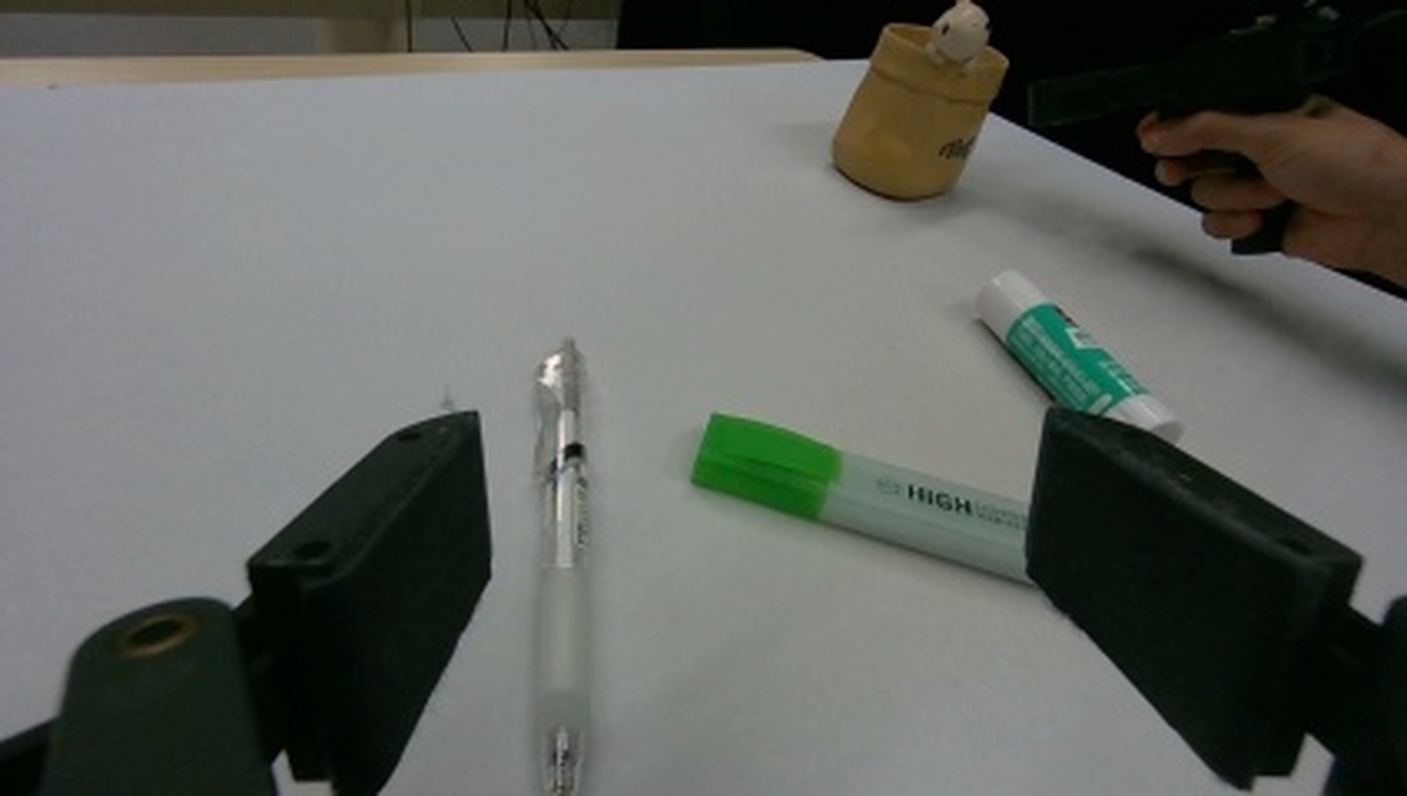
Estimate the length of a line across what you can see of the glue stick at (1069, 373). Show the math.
True size ≈ 2.5 cm
Endpoints: (1049, 395), (1097, 345)
Size in the image = √((1097 − 1049)² + (395 − 345)²) = 69 px
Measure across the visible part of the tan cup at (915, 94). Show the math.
True size ≈ 7.0 cm
Endpoints: (866, 72), (981, 124)
Size in the image = √((981 − 866)² + (124 − 72)²) = 126 px
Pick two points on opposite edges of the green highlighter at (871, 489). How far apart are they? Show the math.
True size ≈ 2.2 cm
Endpoints: (859, 532), (880, 463)
Size in the image = √((880 − 859)² + (532 − 463)²) = 72 px
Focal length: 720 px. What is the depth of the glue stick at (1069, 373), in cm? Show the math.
Distance = focal length × true size ÷ size in the image = 720 × 2.5 ÷ 69 = 26.1 cm
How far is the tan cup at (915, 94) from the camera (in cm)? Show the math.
Distance = focal length × true size ÷ size in the image = 720 × 7.0 ÷ 126 = 40.0 cm
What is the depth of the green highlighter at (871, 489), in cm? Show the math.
Distance = focal length × true size ÷ size in the image = 720 × 2.2 ÷ 72 = 22.0 cm
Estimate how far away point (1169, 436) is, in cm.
25.1
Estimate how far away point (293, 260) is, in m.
0.259
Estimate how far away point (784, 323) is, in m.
0.291
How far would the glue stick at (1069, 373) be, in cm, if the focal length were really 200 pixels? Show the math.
Distance = focal length × true size ÷ size in the image = 200 × 2.5 ÷ 69 = 7.2 cm
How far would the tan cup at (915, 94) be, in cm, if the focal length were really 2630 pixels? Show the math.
Distance = focal length × true size ÷ size in the image = 2630 × 7.0 ÷ 126 = 146.1 cm
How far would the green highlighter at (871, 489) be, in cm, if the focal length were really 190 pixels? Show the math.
Distance = focal length × true size ÷ size in the image = 190 × 2.2 ÷ 72 = 5.8 cm
